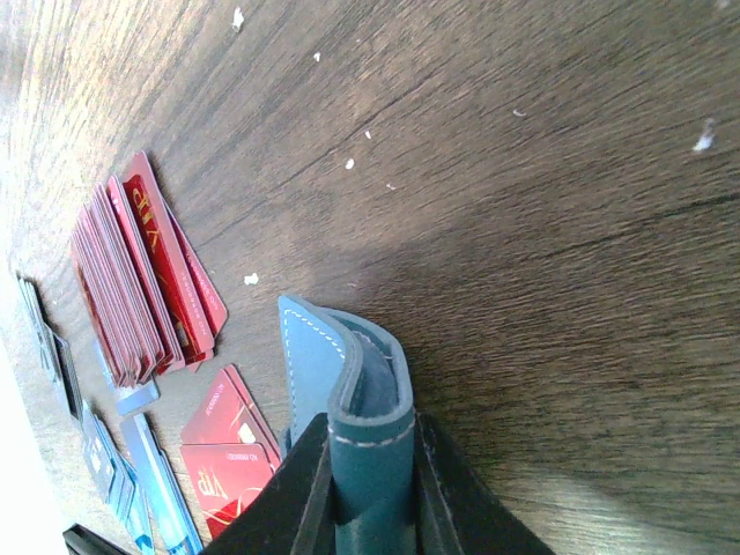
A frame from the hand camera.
Input: Is the red card at <229, 474> sitting left or right of the fingertips? Answer in JSON.
Output: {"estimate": "left"}
Input: Quick check: fingertips to the red card at <229, 474>, along the approach axis, how far (centimeters)? Answer in JSON.
Output: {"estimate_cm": 6.9}
